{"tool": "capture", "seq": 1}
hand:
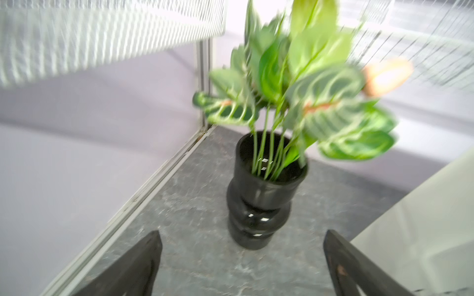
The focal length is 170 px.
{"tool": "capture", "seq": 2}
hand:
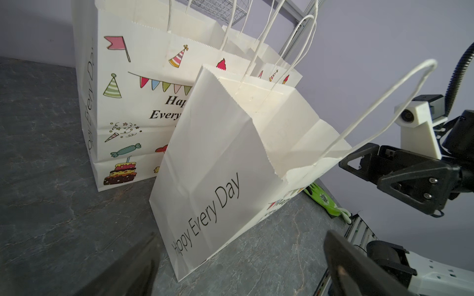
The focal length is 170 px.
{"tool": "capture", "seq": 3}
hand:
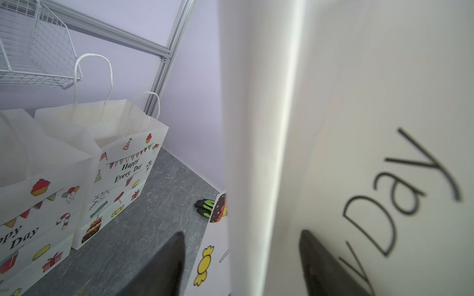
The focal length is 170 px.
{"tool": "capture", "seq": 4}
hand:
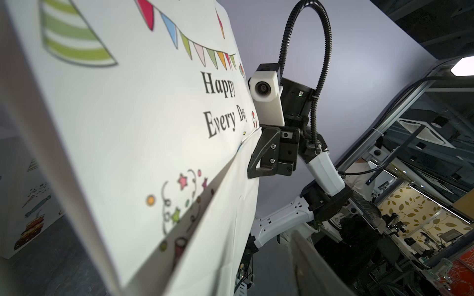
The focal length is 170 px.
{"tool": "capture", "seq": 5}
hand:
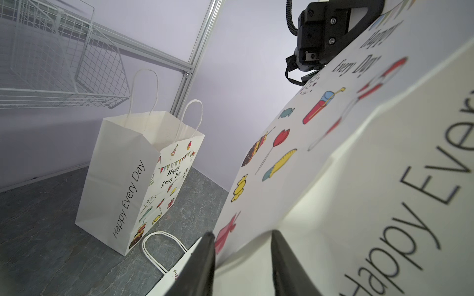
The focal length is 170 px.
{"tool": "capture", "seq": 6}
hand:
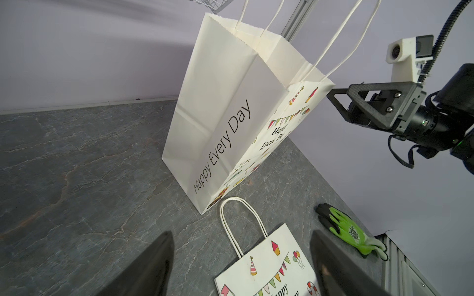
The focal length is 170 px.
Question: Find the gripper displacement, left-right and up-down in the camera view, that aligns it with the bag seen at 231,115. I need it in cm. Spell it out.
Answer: left by one centimetre and up by two centimetres

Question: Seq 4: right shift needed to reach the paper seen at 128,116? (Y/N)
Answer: N

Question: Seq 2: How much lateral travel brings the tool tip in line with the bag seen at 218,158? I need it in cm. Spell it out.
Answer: left by two centimetres

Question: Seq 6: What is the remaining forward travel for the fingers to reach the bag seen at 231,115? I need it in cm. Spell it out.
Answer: fifteen centimetres

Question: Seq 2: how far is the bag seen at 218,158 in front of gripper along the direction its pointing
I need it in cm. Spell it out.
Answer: eight centimetres

